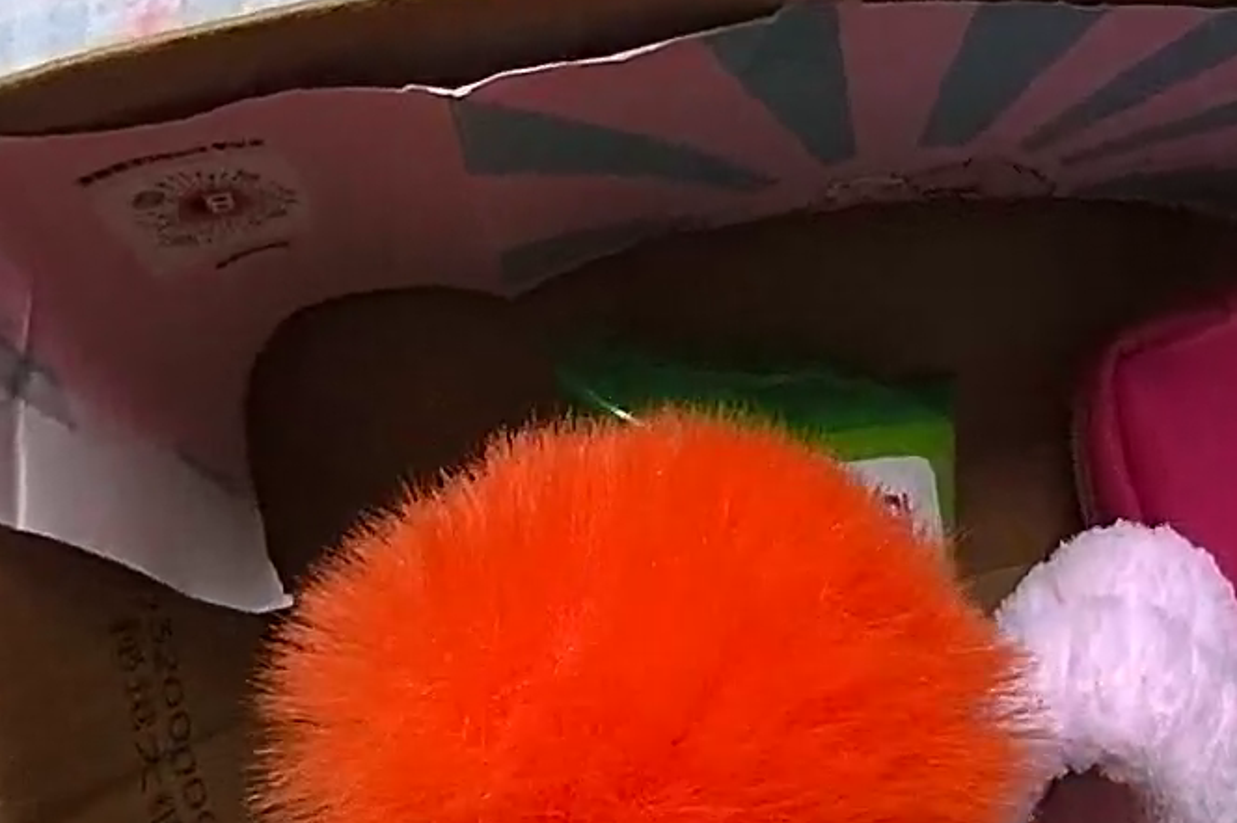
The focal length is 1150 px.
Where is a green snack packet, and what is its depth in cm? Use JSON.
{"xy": [893, 438], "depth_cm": 18.7}
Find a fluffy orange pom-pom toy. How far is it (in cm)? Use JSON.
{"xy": [645, 749], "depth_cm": 7.5}
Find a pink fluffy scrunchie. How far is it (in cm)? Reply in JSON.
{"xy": [1141, 680], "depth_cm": 14.9}
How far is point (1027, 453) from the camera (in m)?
0.215
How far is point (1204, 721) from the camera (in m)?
0.148
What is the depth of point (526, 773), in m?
0.076
